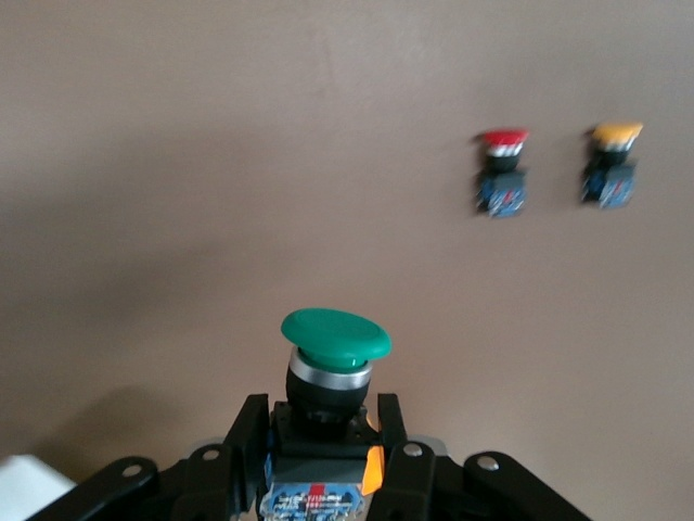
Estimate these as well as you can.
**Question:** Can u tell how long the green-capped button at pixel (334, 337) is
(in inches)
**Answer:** 1.4in

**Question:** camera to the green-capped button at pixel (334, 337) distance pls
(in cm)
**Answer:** 13.2cm

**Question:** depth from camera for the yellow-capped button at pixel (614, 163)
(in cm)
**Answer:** 41.2cm

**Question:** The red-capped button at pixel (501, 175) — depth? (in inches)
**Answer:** 15.2in

